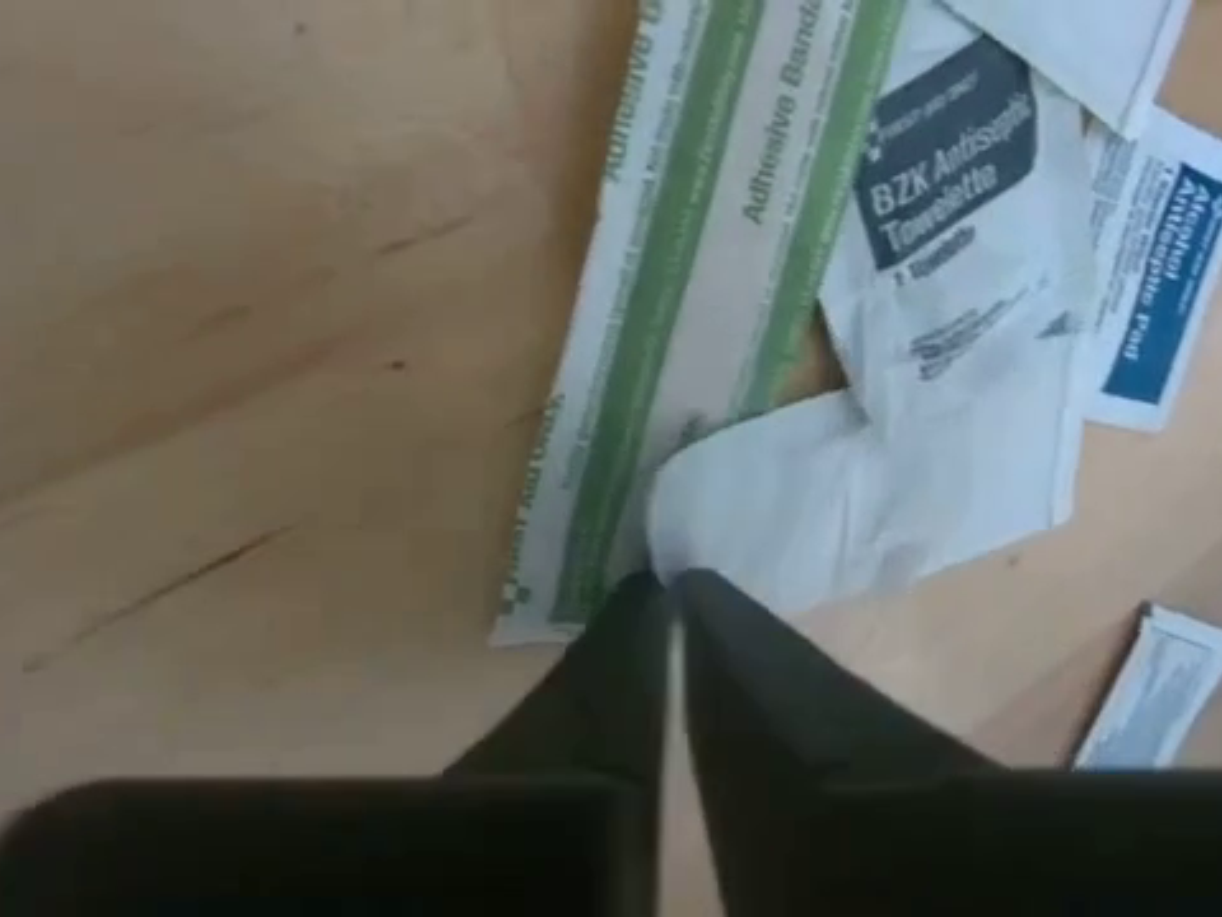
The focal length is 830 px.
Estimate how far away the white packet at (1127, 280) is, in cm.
13.6
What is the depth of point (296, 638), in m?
0.09
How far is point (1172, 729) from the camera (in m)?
0.20
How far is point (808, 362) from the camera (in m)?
0.11
